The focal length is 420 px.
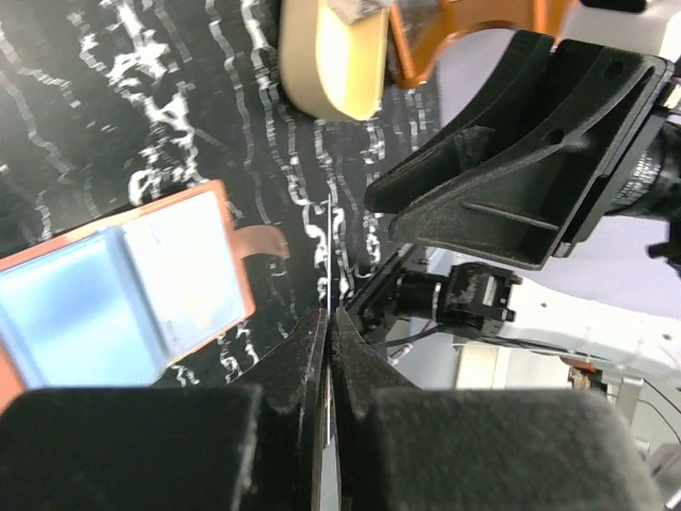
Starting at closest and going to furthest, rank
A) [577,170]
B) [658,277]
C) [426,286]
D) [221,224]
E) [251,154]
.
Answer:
[577,170]
[221,224]
[251,154]
[426,286]
[658,277]

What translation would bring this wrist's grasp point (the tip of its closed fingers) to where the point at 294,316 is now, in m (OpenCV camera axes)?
(-0.034, 0.035, 0.237)

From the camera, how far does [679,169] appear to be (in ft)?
0.718

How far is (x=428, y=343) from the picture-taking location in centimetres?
72.5

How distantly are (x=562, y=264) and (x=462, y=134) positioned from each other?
0.599 metres

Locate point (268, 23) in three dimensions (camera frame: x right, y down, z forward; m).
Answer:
(-0.049, -0.179, 0.317)

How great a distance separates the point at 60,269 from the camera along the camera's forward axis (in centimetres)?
20.0

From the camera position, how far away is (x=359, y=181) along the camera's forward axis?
1.510 ft

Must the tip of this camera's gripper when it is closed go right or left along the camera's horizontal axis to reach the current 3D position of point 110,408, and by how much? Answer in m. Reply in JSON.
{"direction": "left", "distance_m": 0.016}

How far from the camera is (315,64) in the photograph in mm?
306

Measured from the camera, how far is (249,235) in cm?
31.1

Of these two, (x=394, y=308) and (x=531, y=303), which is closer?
(x=531, y=303)

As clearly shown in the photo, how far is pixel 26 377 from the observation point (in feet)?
0.634

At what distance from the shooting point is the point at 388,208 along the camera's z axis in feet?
0.725

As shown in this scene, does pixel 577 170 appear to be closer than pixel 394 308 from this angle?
Yes

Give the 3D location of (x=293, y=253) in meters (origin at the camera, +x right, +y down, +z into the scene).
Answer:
(-0.035, -0.004, 0.374)

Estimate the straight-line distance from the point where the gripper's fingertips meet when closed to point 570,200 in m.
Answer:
0.126

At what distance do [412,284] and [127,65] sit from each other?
40.4cm

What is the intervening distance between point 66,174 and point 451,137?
19.7cm

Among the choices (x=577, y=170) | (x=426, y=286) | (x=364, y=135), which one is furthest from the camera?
(x=426, y=286)

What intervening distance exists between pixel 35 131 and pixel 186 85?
0.316ft

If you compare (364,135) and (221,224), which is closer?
(221,224)

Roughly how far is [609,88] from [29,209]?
0.262 m

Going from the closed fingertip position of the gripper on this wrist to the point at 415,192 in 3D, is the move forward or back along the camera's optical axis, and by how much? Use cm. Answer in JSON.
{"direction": "forward", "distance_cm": 7.2}

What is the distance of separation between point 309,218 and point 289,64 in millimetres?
133

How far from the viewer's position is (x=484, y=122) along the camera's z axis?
0.216 metres

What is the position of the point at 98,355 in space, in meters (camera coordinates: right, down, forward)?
(-0.125, 0.052, 0.221)
